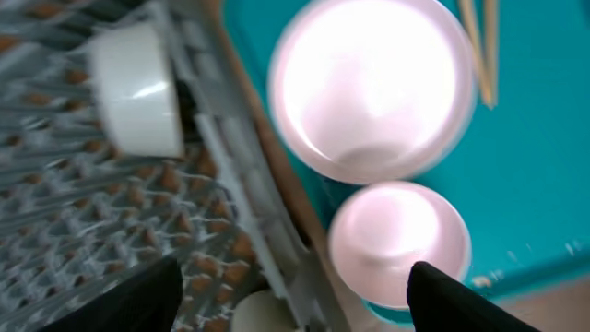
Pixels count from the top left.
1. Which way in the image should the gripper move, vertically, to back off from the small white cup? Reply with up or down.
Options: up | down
down
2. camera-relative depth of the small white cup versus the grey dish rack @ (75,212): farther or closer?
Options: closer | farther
closer
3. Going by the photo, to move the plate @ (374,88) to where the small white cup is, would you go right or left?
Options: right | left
left
